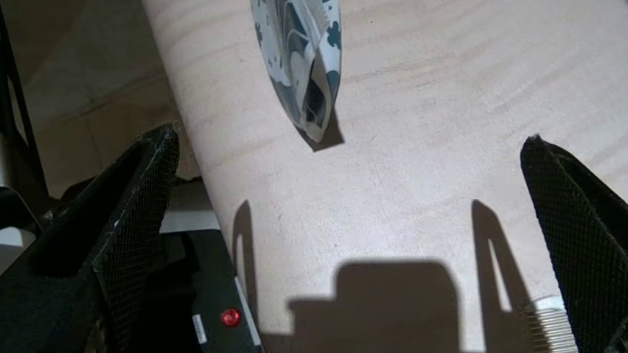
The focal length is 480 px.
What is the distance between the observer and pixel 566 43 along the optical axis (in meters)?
0.21

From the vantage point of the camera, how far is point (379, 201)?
0.662ft

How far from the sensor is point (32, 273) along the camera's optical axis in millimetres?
73

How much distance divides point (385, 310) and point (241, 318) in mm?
552

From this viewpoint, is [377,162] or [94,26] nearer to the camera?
[377,162]

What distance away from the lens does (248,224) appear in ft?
0.69

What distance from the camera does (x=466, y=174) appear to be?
0.20m

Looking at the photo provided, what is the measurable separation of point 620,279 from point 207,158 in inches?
7.03

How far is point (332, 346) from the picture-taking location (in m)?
0.19

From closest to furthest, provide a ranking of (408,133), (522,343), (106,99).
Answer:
(522,343) < (408,133) < (106,99)

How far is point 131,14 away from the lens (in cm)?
117.3

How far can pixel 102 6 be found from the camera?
47.13 inches

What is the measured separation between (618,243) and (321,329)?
13.2 cm

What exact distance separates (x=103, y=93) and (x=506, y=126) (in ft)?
3.65

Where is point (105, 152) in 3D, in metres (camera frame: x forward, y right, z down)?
(1.092, -0.484, -0.055)

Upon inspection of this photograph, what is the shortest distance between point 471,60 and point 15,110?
0.40 meters

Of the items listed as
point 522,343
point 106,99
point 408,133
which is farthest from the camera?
point 106,99

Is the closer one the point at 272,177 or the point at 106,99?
the point at 272,177

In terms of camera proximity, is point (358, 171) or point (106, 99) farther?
point (106, 99)

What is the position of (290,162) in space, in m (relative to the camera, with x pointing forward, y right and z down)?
(0.211, -0.011, -0.006)

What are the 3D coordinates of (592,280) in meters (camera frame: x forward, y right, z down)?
(0.089, 0.051, 0.019)

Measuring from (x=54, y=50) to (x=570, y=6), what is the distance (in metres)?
1.27

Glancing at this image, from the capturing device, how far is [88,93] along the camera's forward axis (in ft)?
3.73
